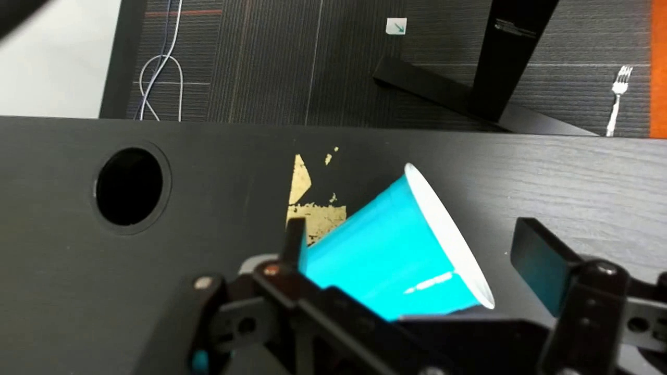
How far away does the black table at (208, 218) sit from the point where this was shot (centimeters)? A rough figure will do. 33
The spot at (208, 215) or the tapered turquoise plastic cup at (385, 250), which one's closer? tapered turquoise plastic cup at (385, 250)
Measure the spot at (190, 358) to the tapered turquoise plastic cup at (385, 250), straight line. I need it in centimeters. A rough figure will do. 13
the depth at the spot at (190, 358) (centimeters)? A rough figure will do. 8
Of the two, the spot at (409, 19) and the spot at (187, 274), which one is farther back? spot at (409, 19)
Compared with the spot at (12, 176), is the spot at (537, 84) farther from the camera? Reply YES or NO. YES
